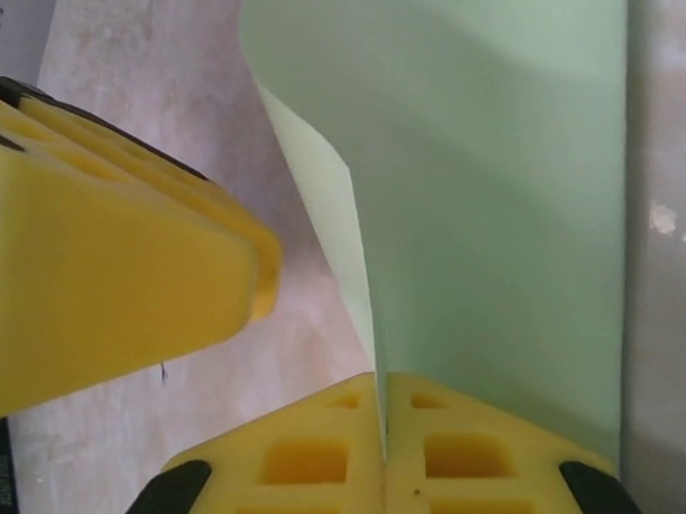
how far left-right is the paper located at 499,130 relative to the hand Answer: 0.019 m to the right
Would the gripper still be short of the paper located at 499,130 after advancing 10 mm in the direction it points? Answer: Yes
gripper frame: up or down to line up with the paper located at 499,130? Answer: Up
